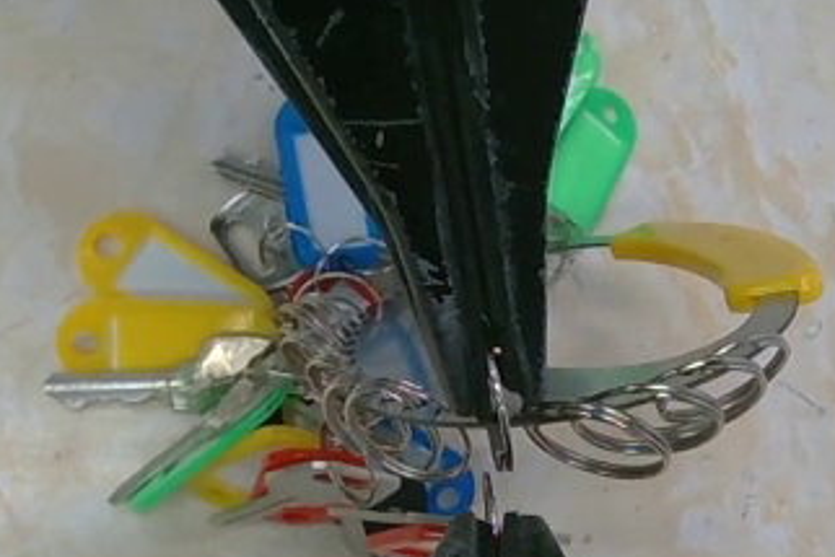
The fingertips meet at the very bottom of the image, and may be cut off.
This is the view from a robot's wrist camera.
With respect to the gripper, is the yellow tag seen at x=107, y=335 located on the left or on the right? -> left
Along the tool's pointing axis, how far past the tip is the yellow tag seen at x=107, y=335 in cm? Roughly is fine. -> 8
